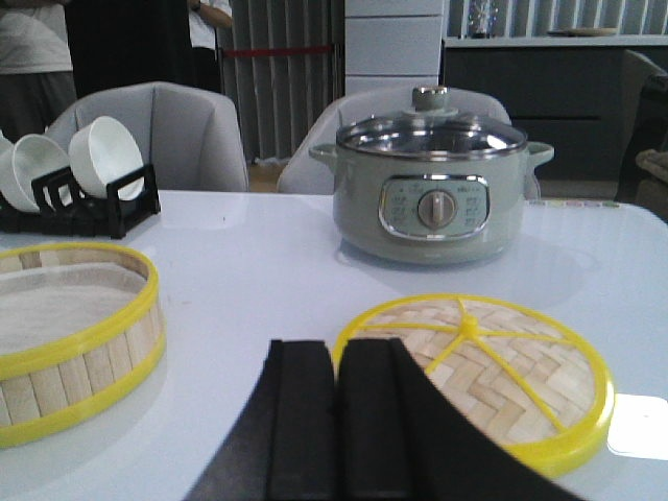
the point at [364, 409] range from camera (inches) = 3.6
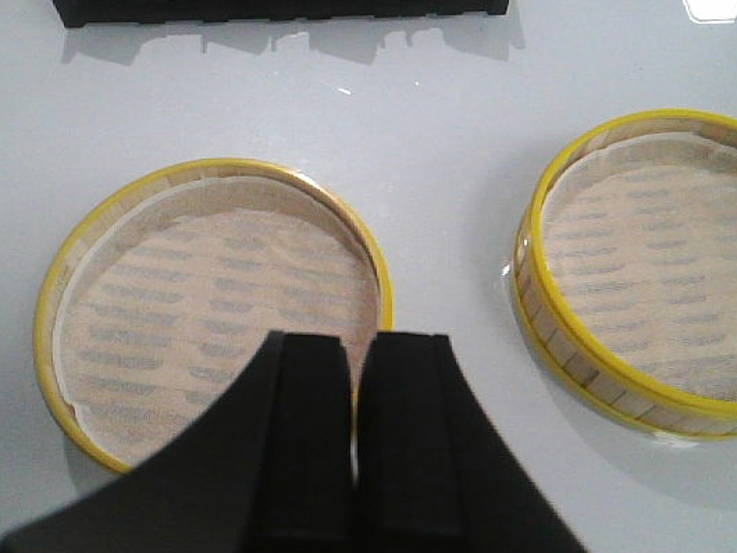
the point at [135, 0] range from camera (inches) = 23.1
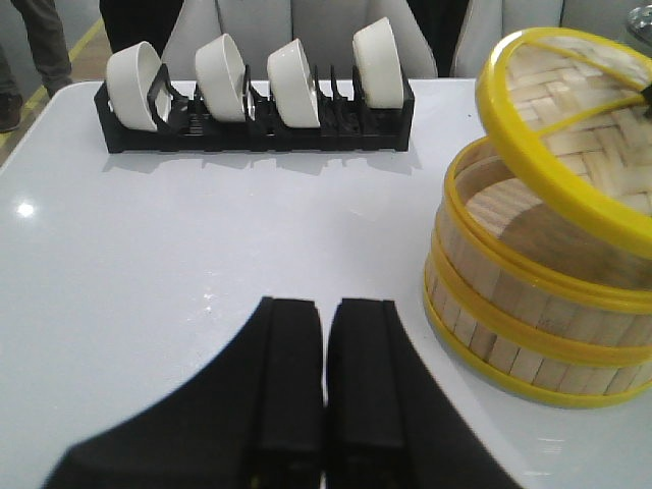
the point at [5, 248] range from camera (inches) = 20.7
